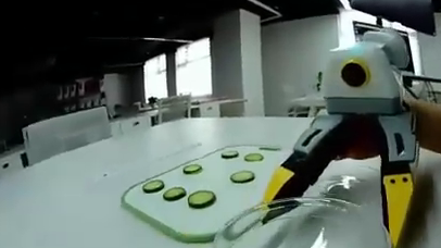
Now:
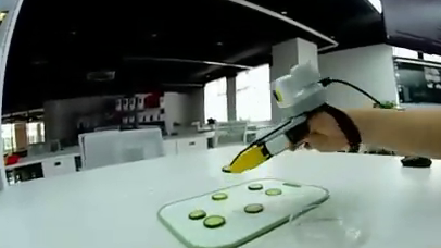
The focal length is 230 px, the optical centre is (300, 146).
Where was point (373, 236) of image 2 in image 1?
hidden
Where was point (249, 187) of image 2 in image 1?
[222, 155]
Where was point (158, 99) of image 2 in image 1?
[98, 83]
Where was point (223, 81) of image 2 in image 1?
[162, 57]
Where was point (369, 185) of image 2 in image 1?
hidden
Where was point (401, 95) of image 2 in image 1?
hidden
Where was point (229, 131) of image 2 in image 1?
[172, 107]
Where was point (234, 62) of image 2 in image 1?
[175, 37]
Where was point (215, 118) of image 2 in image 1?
[156, 96]
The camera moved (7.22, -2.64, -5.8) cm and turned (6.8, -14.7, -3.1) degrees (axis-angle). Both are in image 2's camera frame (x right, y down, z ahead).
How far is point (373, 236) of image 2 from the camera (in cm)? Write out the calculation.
In image 1: hidden, so can't triangulate
Depth ≈ 26.7 cm
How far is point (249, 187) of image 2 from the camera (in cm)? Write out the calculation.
In image 1: (222, 155)
Lens distortion: small
Corrected for the turn = (222, 155) rotated by (-6.8, 14.7, 3.1) degrees = (282, 179)
Disparity in x = 282 − 249 = 33 px
Pixels from centre = 282 − 300 = -18 px
Depth = (focal length × move right − pixels from centre × move ahead) ÷ disparity = (230 × 7.22 − (-18) × (-5.8)) ÷ 33 = (1660.6 − 104.4) ÷ 33 = 1556.2 ÷ 33 = 47.2 cm
